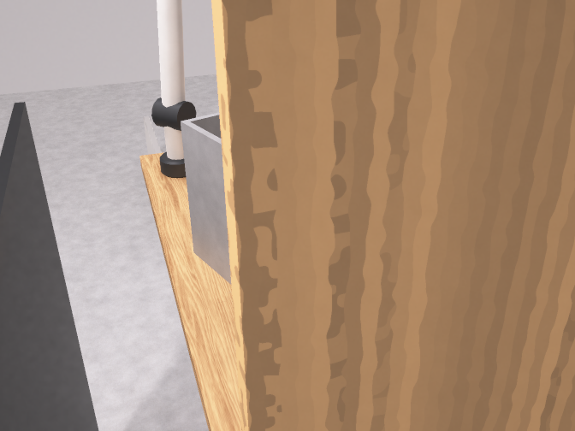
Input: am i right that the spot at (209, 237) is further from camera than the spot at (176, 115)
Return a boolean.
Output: false
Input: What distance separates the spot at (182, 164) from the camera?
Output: 47.8 inches
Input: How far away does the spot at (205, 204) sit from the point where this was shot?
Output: 34.8 inches
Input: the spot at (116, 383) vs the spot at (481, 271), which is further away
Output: the spot at (116, 383)
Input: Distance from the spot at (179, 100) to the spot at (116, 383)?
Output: 46.6 inches
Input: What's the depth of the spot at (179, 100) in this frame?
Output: 46.3 inches
